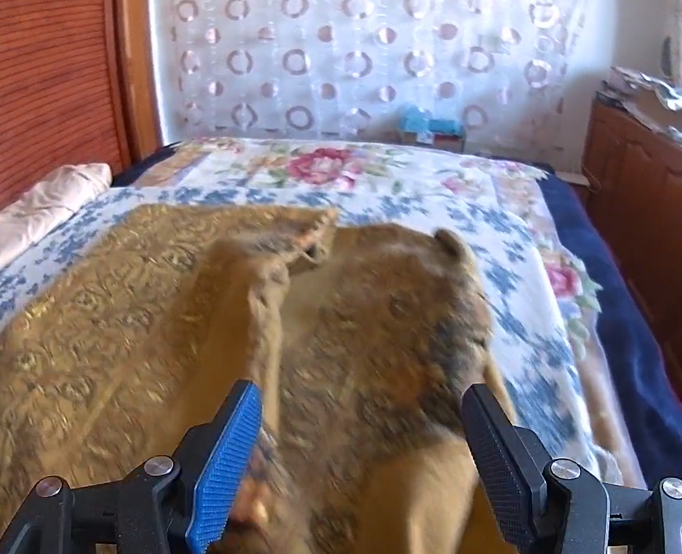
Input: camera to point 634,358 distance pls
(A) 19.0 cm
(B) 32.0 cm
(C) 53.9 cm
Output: (C) 53.9 cm
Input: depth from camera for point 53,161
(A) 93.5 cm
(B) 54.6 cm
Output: (A) 93.5 cm
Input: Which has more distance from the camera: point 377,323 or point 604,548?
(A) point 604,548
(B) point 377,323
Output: (B) point 377,323
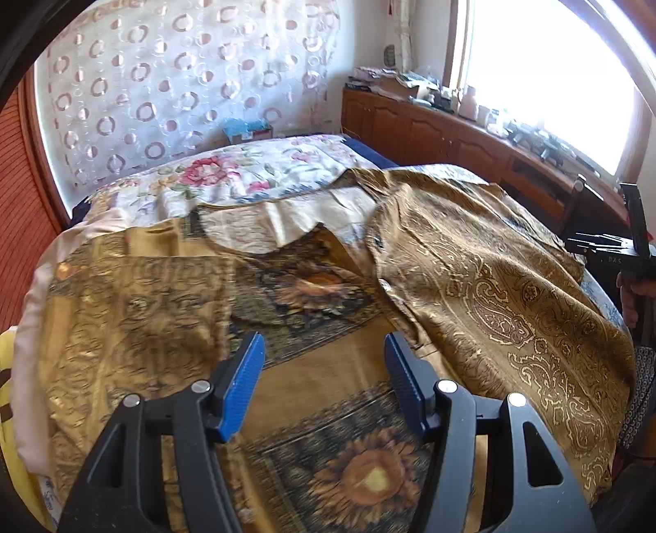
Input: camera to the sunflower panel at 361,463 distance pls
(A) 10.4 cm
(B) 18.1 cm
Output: (A) 10.4 cm
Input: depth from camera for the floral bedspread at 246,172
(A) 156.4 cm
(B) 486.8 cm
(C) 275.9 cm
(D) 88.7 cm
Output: (D) 88.7 cm
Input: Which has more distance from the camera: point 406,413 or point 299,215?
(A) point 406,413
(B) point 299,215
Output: (B) point 299,215
